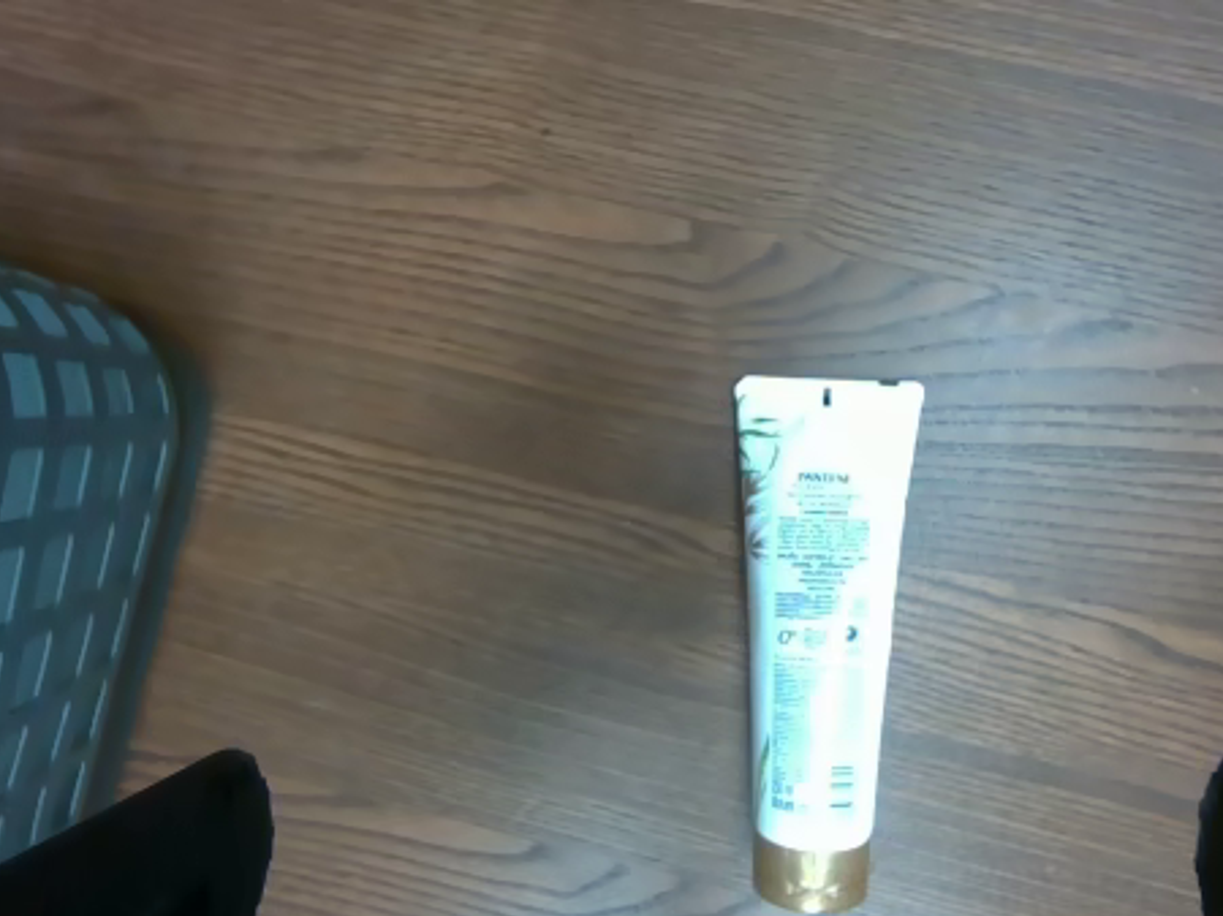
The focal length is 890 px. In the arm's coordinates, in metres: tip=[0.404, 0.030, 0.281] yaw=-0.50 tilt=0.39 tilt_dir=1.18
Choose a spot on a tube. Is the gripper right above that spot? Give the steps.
Tube: pixel (822, 430)
Spot straight below the gripper: (749, 527)
Offset right in the picture ≈ 0.028 m
Offset up in the picture ≈ 0.040 m
Picture right, in the arm's axes = (cos(yaw), sin(yaw)) = (cos(-0.50), sin(-0.50)) = (0.878, -0.479)
Picture up, in the arm's axes = (-sin(yaw), cos(yaw)) = (0.479, 0.878)
Move = offset right × picture right + offset up × picture up = 0.028 × (0.878, -0.479) + 0.040 × (0.479, 0.878) = (0.044, 0.022) m
New position = tip + move = (0.404, 0.030) + (0.044, 0.022) = (0.448, 0.052) m
Distance to move = √(0.044² + 0.022²) = 0.049 m
Lined up (within 0.02 m)? 0.049 ≥ 0.02, so no
